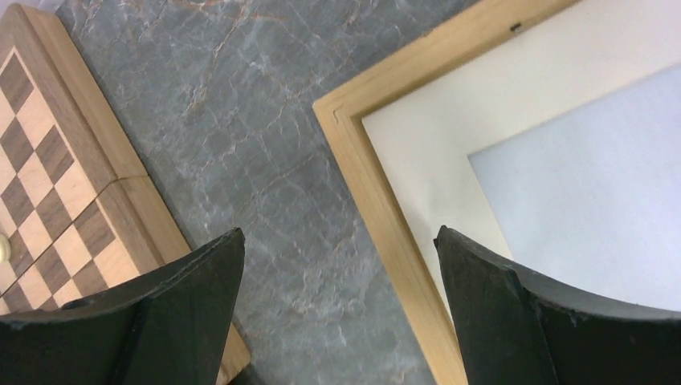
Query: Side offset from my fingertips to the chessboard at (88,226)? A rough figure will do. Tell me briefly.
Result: Taken left-right from the claw, the chessboard at (88,226) is located 17 cm left.
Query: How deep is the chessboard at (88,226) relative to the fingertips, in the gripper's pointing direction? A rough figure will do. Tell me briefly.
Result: The approach-axis offset between the TCP and the chessboard at (88,226) is 5 cm.
